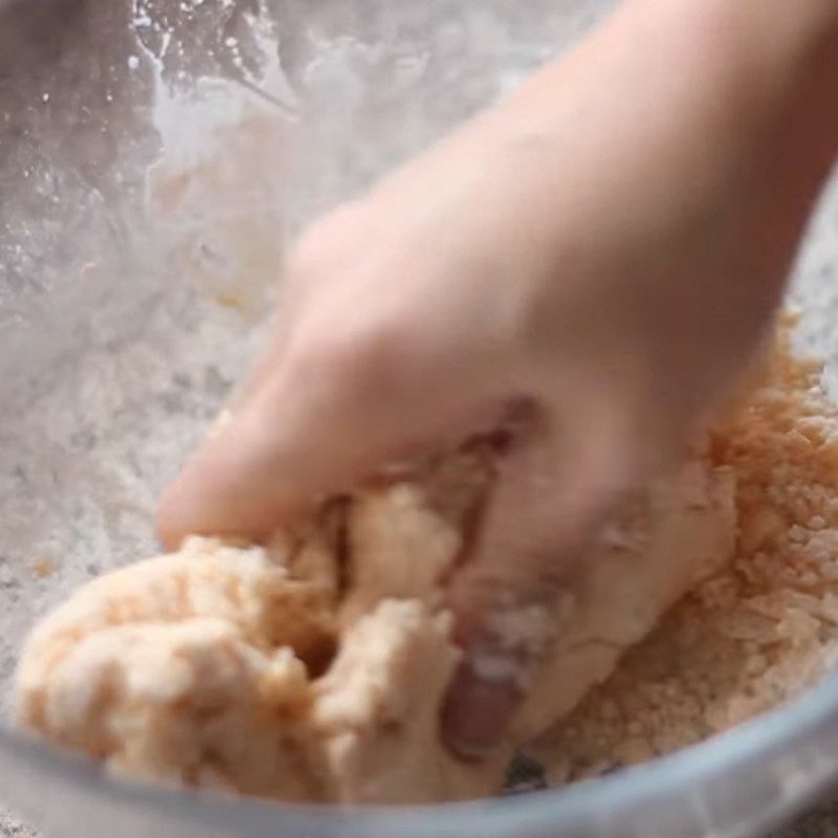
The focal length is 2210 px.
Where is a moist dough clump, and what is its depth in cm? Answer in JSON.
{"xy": [342, 644], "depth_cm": 44.7}
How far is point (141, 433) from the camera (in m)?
0.56
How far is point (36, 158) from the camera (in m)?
0.55
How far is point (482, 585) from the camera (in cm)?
45.3
